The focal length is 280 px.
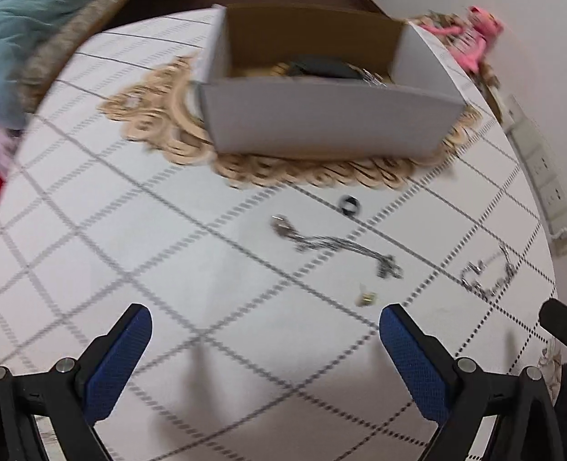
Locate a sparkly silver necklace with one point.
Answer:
(489, 273)

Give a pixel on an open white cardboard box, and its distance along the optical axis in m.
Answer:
(330, 120), 0.168 m

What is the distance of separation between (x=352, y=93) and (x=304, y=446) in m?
0.211

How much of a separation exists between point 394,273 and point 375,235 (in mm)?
29

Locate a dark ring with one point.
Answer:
(349, 204)

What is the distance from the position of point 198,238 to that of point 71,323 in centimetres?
11.4

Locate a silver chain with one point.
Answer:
(334,245)

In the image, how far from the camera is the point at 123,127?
0.209m

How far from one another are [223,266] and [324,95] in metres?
0.120

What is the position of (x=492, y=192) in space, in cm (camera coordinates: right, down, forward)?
(19.7, -3.4, 20.7)

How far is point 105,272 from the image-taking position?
16.1cm

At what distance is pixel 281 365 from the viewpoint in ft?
0.490

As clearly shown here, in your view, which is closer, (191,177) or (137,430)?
(137,430)

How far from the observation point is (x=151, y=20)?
295 mm

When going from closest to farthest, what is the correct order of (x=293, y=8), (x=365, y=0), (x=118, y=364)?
1. (x=118, y=364)
2. (x=293, y=8)
3. (x=365, y=0)

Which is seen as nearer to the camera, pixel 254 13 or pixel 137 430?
pixel 137 430

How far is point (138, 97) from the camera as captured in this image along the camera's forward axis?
22.5 cm

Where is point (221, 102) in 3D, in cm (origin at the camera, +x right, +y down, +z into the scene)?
(-3.5, -7.5, 14.9)

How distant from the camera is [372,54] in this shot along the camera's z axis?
0.750 ft

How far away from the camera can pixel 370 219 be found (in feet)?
0.616

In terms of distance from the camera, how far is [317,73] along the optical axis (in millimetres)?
167
